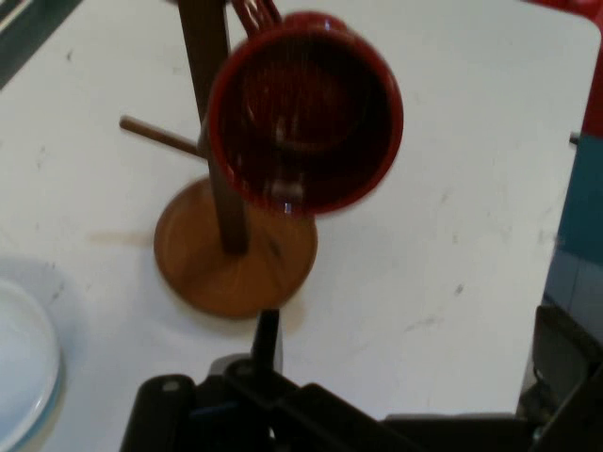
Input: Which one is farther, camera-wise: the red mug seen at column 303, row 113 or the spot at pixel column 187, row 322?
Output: spot at pixel column 187, row 322
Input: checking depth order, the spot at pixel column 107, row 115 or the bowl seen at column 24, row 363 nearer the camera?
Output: bowl seen at column 24, row 363
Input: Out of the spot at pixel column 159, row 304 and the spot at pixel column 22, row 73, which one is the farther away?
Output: spot at pixel column 22, row 73
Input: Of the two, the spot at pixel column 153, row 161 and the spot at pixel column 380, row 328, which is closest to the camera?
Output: spot at pixel column 380, row 328
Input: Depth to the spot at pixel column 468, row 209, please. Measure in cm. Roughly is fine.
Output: 56
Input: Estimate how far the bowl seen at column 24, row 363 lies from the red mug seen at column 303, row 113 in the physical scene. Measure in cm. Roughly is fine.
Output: 31
